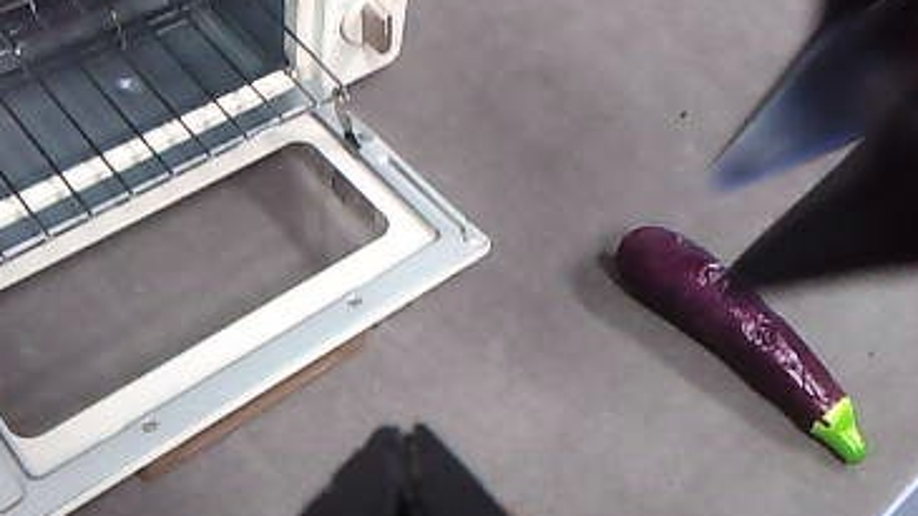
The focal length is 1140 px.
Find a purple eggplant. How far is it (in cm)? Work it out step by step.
Position in the image: (740, 341)
Edges: (624, 236), (857, 420)
Span in the image = sqrt((857 - 624)^2 + (420 - 236)^2) = 297 px
True span ≈ 15.8 cm
Depth = focal length * true span / span in the image = 1140 * 15.8 / 297 = 60.6 cm
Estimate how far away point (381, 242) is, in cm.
61.7
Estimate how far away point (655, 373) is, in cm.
63.6
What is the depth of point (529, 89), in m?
0.76
